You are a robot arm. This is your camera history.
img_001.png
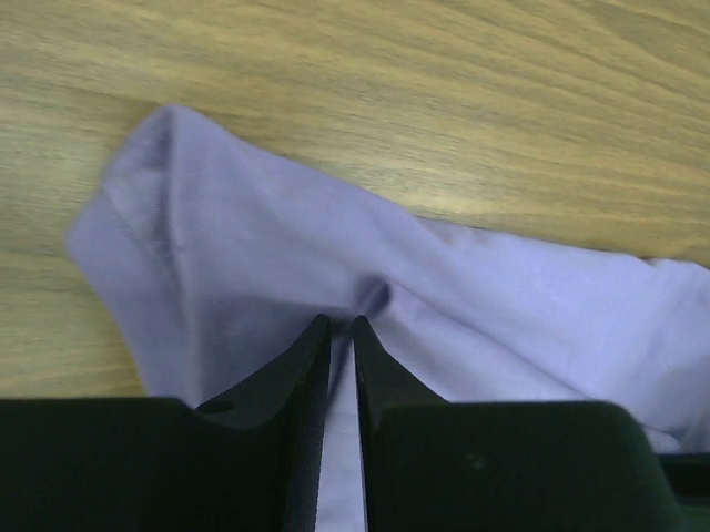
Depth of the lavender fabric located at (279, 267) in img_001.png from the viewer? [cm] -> 14
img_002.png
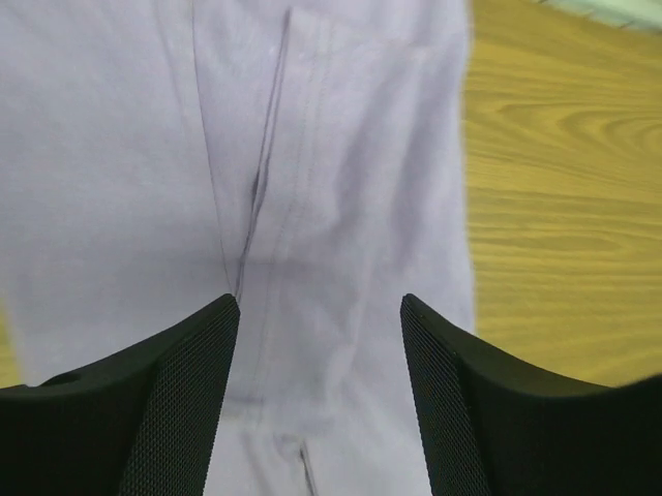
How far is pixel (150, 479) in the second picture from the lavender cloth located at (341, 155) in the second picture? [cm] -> 17
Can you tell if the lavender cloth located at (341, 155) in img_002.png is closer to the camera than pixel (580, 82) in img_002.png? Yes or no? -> Yes.
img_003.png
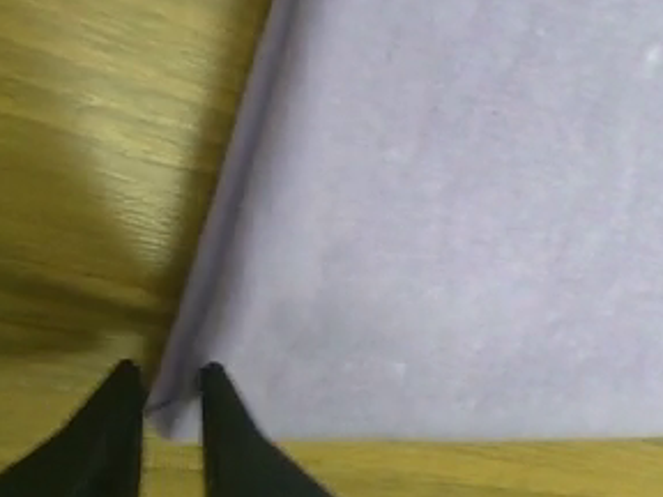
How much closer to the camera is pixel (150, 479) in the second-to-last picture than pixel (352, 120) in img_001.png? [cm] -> 7
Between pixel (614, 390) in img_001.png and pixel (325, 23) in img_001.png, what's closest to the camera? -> pixel (325, 23) in img_001.png
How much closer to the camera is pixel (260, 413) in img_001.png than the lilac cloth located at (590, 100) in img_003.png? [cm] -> 11
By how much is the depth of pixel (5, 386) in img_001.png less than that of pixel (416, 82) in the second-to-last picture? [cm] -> 9
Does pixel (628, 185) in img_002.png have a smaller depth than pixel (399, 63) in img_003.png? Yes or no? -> No.
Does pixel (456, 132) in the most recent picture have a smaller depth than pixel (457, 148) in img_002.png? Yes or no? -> Yes.
